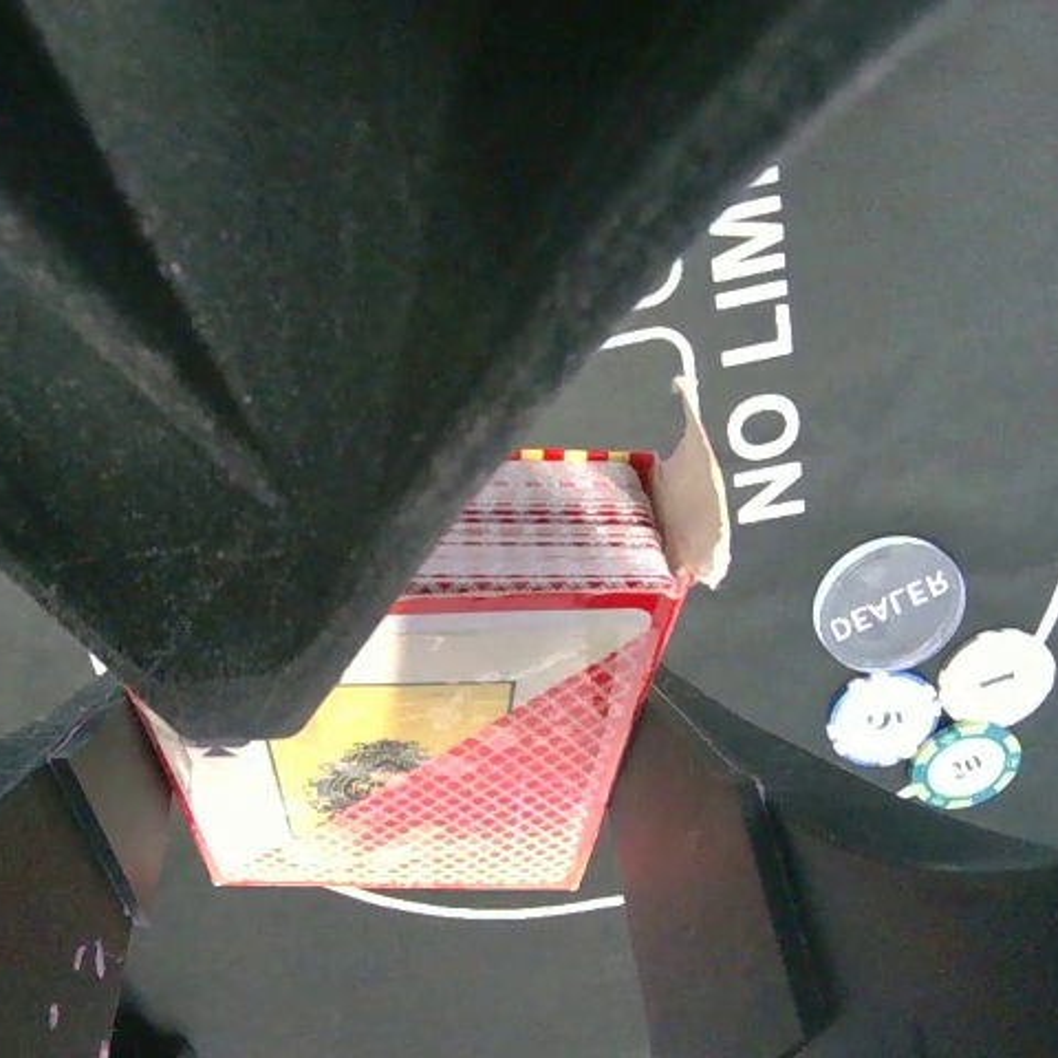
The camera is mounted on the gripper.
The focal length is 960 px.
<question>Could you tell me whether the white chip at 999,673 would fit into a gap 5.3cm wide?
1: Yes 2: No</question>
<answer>1</answer>
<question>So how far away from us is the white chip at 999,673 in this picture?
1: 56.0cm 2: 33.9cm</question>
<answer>2</answer>
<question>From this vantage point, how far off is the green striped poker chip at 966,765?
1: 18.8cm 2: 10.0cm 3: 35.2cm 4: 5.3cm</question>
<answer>3</answer>
